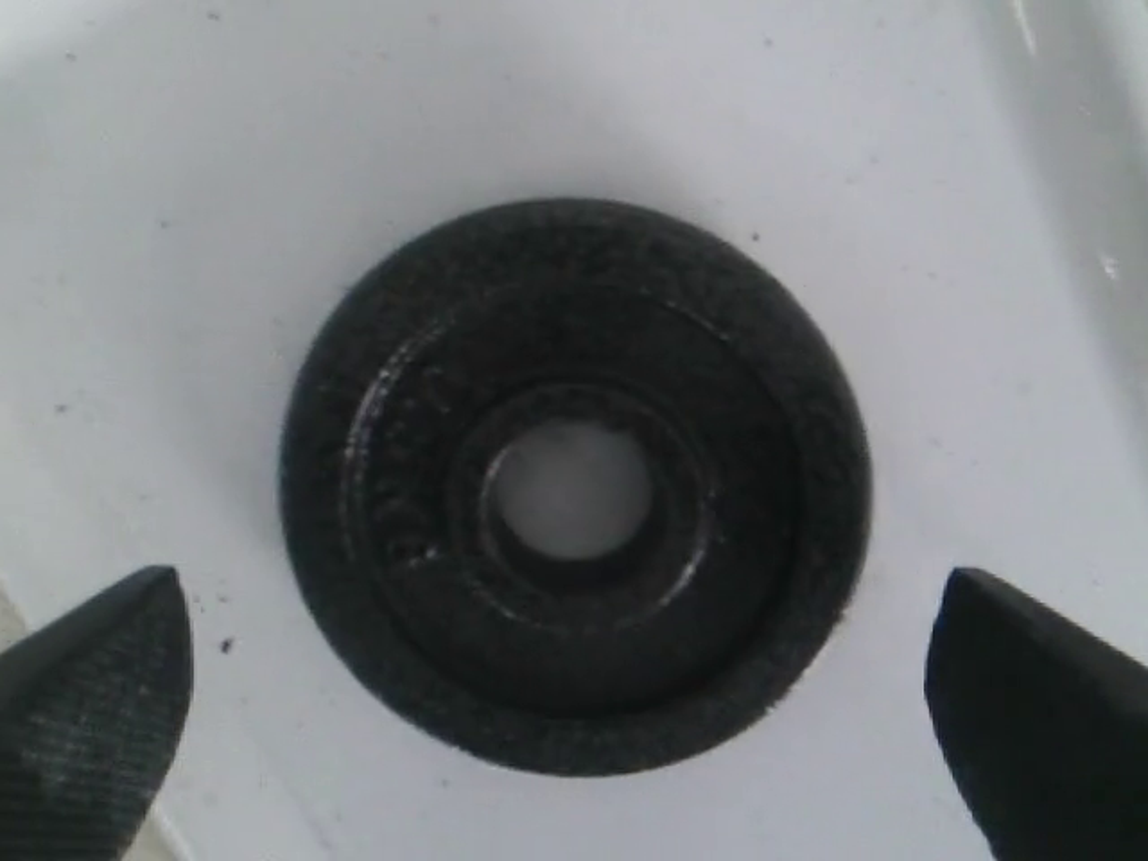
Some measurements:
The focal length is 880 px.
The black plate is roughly 0.09 meters across.
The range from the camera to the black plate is 0.14 meters.
